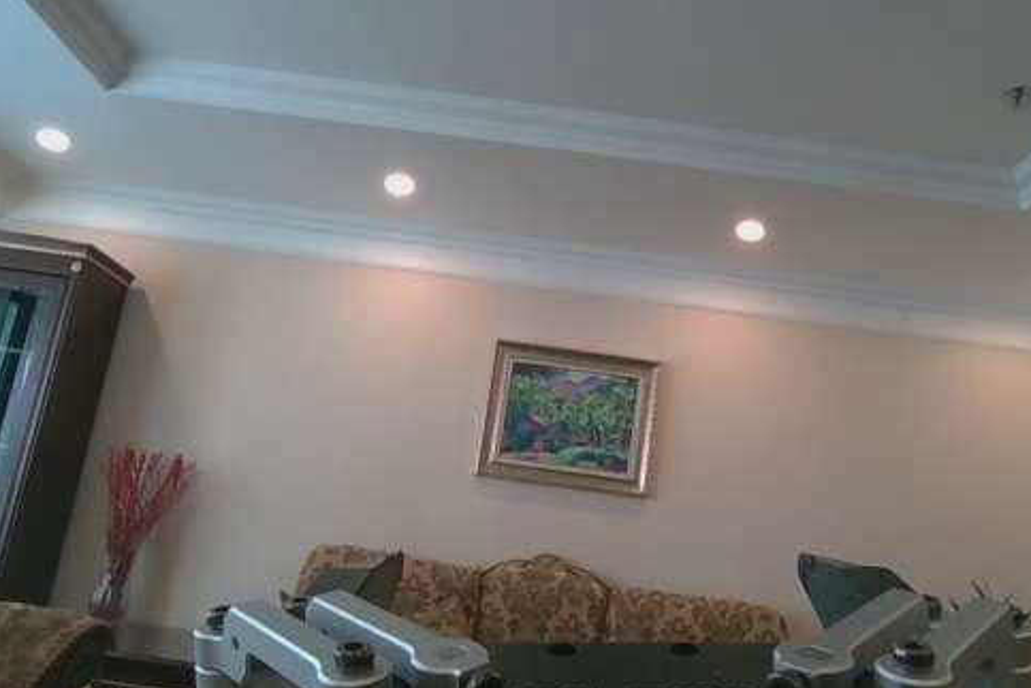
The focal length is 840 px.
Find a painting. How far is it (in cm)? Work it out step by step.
Location: (573, 415)
Edge pixels: (487, 407), (652, 430)
Apparent span = sqrt((652 - 487)^2 + (430 - 407)^2) = 167 px
True span ≈ 78.4 cm
Depth = focal length * true span / apparent span = 840 * 78.4 / 167 = 394.3 cm
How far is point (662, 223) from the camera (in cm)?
373.2
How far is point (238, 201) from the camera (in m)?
4.085
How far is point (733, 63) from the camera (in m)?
2.725
